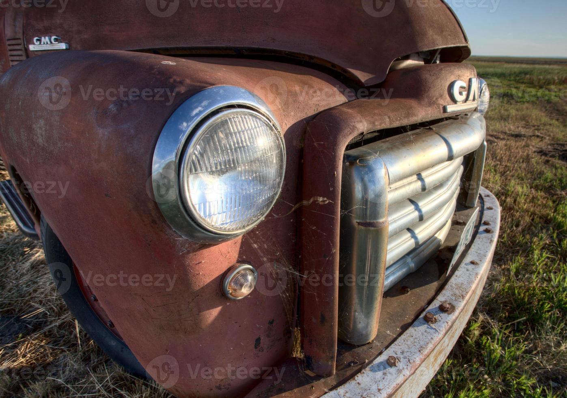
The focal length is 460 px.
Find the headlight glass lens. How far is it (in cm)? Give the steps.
Position in the image: (233, 171)
Opposite edges: (212, 231), (252, 111)
Apparent size = √((252 - 212)² + (231 - 111)²) = 126 px
True size ≈ 18.2 cm
Distance = focal length × true size / apparent size = 460 × 18.2 / 126 = 66.4 cm
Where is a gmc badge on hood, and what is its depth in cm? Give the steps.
Position in the image: (48, 44)
Opposite edges: (29, 44), (67, 44)
Apparent size = 67 - 29 = 38 px
True size ≈ 9.6 cm
Distance = focal length × true size / apparent size = 460 × 9.6 / 38 = 116.2 cm
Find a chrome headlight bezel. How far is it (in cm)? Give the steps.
Position in the image: (183, 142)
Opposite edges: (171, 227), (221, 85)
Apparent size = √((221 - 171)² + (227 - 85)²) = 151 px
True size ≈ 20.7 cm
Distance = focal length × true size / apparent size = 460 × 20.7 / 151 = 63.1 cm
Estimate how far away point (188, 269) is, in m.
0.713
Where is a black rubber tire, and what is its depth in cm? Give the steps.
Position in the image: (83, 306)
Opposite edges: (42, 217), (141, 377)
Apparent size = √((141 - 42)² + (377 - 217)²) = 188 px
True size ≈ 48.4 cm
Distance = focal length × true size / apparent size = 460 × 48.4 / 188 = 118.4 cm
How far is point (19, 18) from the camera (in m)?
1.221
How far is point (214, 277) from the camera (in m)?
0.739
